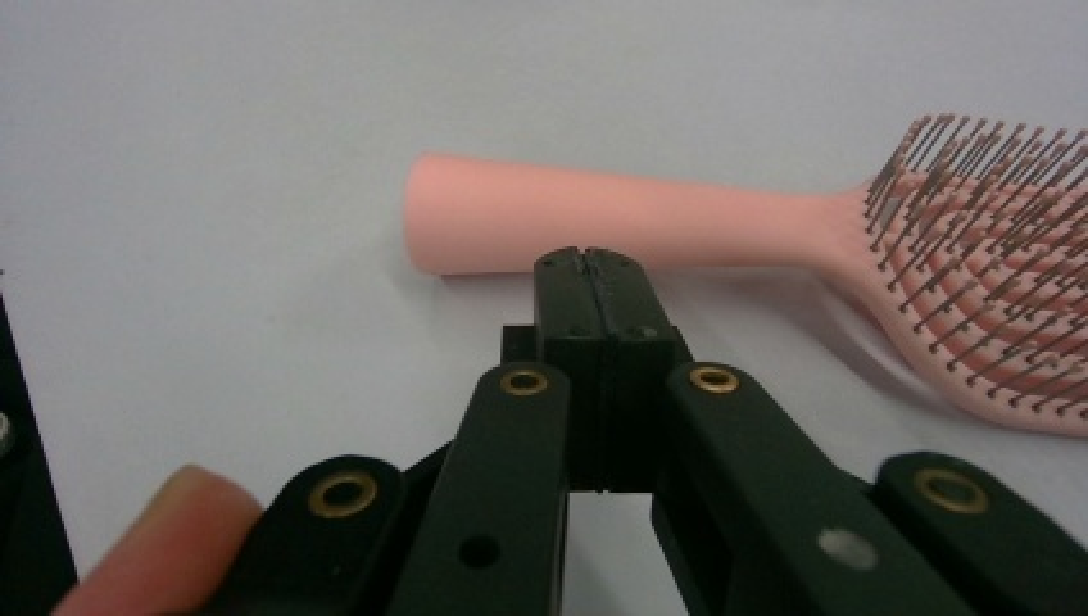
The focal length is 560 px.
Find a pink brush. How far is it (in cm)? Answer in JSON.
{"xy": [953, 242], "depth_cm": 12.5}
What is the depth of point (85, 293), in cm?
15.9
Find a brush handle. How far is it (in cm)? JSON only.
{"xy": [493, 211], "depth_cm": 13.5}
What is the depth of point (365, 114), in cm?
19.1
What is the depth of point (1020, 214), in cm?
12.3
